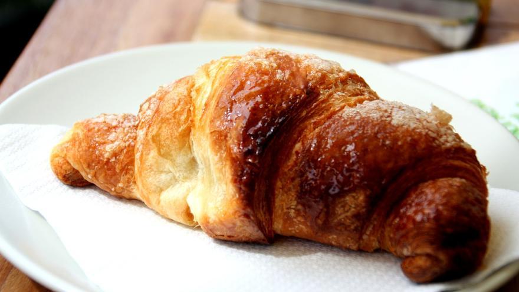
How much length does the golden brown crust at (x=293, y=161) have?
A) 9 centimeters
B) 14 centimeters
B
